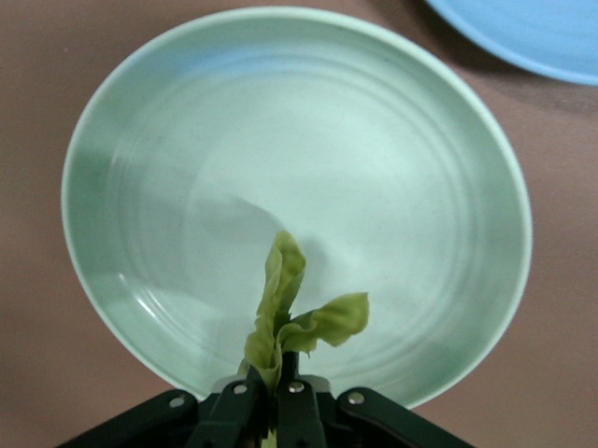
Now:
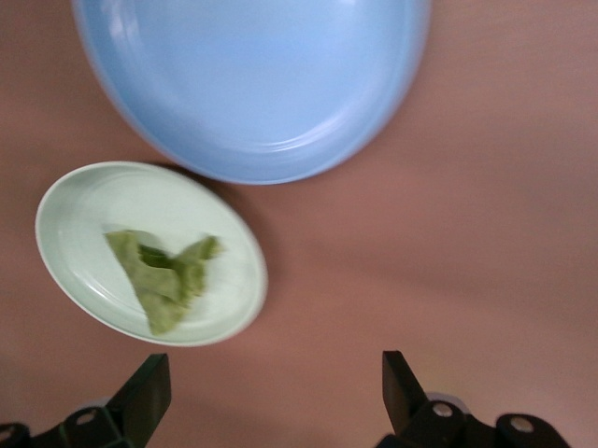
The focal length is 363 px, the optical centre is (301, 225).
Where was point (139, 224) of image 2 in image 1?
[265, 182]
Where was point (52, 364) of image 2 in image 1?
[36, 424]
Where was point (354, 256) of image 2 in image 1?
out of view
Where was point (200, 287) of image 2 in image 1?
[358, 319]
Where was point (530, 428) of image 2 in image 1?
on the gripper
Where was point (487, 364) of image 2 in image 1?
out of view
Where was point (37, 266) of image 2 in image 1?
[47, 254]
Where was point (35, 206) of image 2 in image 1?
[67, 135]
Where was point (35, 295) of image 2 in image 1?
[31, 306]
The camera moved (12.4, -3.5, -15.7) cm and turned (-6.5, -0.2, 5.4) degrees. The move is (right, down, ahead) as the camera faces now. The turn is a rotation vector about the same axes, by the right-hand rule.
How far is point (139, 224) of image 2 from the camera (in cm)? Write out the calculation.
Match in image 1: (265, 182)
Lens distortion: small
With the camera's turn undone = (265, 182) rotated by (6.5, 0.2, -5.4) degrees = (260, 143)
Parallax in x = 260 - 139 = 121 px
Pixels from centre = 260 - 301 = -41 px
Depth = (focal length * move right - pixels from centre * move ahead) / parallax = (363 * 12.4 - (-41) * (-15.7)) / 121 = (4501.2 - 643.7) / 121 = 3857.5 / 121 = 31.9 cm
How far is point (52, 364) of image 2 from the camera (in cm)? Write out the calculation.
Match in image 1: (36, 424)
Lens distortion: small
With the camera's turn undone = (36, 424) rotated by (6.5, 0.2, -5.4) degrees = (70, 395)
Parallax in y = 395 - 364 = 31 px
Pixels from centre = 395 - 225 = 170 px
Depth = (focal length * move down - pixels from centre * move ahead) / parallax = (363 * (-3.5) - 170 * (-15.7)) / 31 = (-1270.5 - (-2669)) / 31 = 1398.5 / 31 = 45.1 cm
